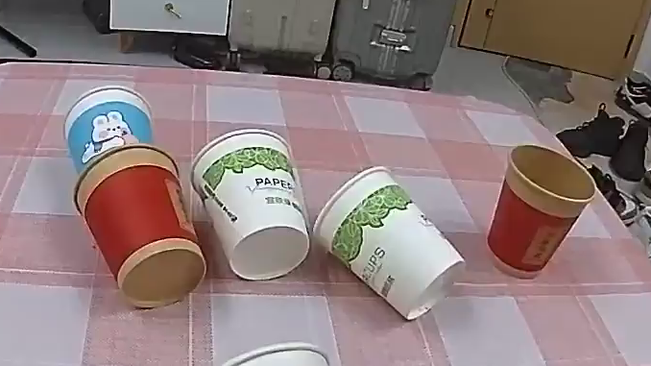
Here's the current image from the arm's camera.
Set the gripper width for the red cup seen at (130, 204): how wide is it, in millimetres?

59 mm

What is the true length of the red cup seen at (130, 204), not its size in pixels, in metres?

0.104 m

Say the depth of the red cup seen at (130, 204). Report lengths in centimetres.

35.6 cm

